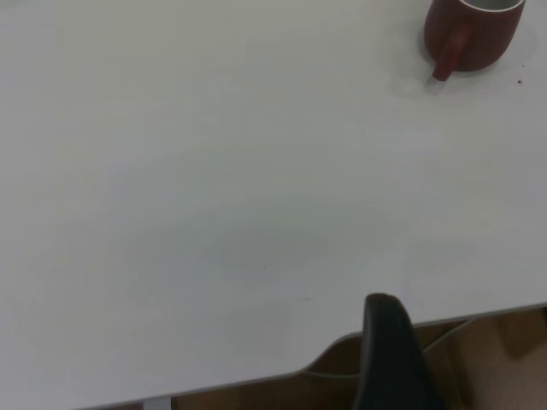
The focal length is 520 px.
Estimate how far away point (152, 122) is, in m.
0.55
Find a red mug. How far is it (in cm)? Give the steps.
Position in the image: (467, 34)
Endpoints: (425, 40), (510, 40)
Size in the image = 510 - 425 = 85 px
Physical size ≈ 8.4 cm
Depth = focal length * physical size / size in the image = 520 * 8.4 / 85 = 51.4 cm
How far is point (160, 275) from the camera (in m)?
0.48
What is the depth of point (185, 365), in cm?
44.8
